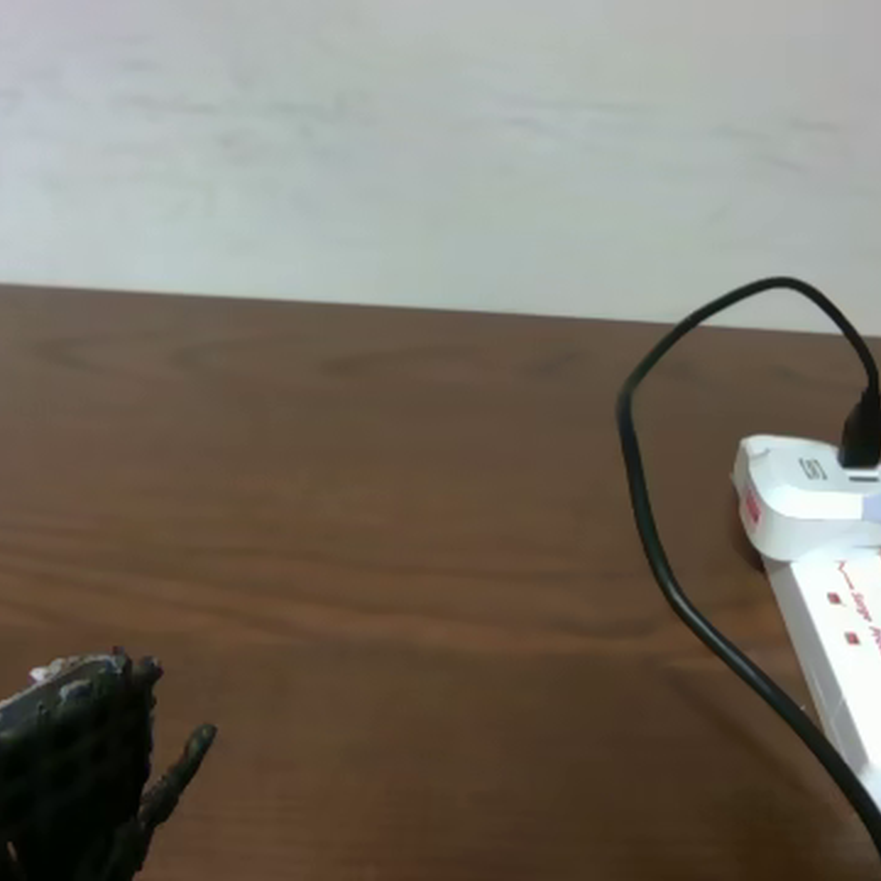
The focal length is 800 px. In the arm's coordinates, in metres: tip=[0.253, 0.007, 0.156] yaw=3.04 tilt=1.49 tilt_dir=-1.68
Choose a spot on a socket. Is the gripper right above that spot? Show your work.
Socket: at (867, 622)
Where the gripper would land: below the image
Gap right in the image ≈ 0.138 m
Gap up in the image ≈ 0.173 m
Image right, in the arm's axes = (cos(yaw), sin(yaw)) = (cos(3.04), sin(3.04)) = (-0.995, 0.101)
Image up, in the arm's axes = (-sin(yaw), cos(yaw)) = (-0.101, -0.995)
Move = gap right * image right + gap up * image up = 0.138 * (-0.995, 0.101) + 0.173 * (-0.101, -0.995) = (-0.155, -0.158) m
Goal = tip + move = (0.253, 0.007) + (-0.155, -0.158) = (0.098, -0.151) m
Distance to move = sqrt((-0.155)^2 + (-0.158)^2) = 0.221 m
Lined up (within 0.02 m)? 0.221 >= 0.02, so no
